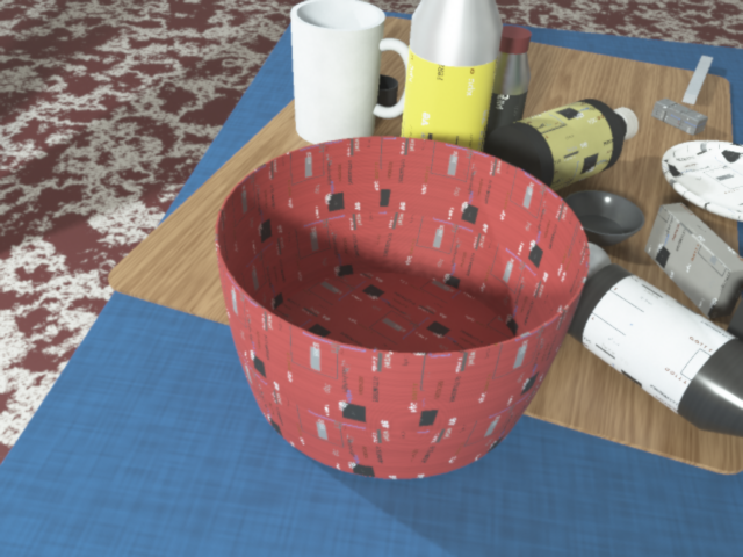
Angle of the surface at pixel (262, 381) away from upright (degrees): 8°
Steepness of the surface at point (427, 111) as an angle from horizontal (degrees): 90°
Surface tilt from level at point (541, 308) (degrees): 81°
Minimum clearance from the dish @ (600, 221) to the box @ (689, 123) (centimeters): 19.4cm
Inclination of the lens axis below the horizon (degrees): 39°
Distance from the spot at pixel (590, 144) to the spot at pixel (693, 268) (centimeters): 14.1cm
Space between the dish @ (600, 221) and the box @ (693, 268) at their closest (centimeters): 0.7cm
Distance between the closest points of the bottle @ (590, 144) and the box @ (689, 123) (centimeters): 10.2cm
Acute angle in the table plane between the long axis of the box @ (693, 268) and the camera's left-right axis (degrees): 74°
